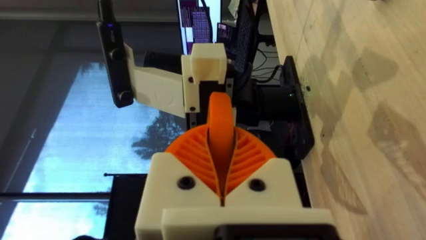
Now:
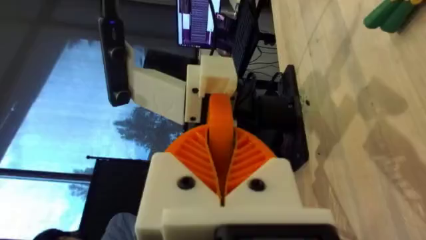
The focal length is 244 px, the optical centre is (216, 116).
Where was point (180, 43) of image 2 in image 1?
hidden
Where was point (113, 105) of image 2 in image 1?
[118, 107]
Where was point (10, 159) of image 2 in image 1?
[33, 183]
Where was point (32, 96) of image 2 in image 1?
[50, 121]
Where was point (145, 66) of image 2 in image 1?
[145, 65]
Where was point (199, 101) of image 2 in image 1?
[196, 90]
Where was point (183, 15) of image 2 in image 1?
[186, 28]
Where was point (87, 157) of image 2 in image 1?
[105, 174]
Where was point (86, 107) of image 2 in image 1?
[101, 127]
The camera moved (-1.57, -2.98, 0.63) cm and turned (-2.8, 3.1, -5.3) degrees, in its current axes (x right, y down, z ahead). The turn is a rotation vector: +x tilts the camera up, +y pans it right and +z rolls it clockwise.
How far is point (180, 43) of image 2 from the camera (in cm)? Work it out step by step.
Match in image 1: hidden, so can't triangulate
Estimated depth ≈ 202.6 cm
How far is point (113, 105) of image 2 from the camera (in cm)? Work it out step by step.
Match in image 1: (118, 107)
Lens distortion: small
Without the rotation = (118, 107) rotated by (2.8, -3.1, 5.3) degrees = (104, 85)
Disparity in y = 85 − 105 = -20 px
Pixels from centre = 85 − 116 = -31 px
Depth = (focal length × move down − pixels from centre × move ahead) ÷ disparity = (244 × (-2.98) − (-31) × 0.63) ÷ (-20) = (-727.12 − (-19.53)) ÷ (-20) = -707.59 ÷ (-20) = 35.4 cm
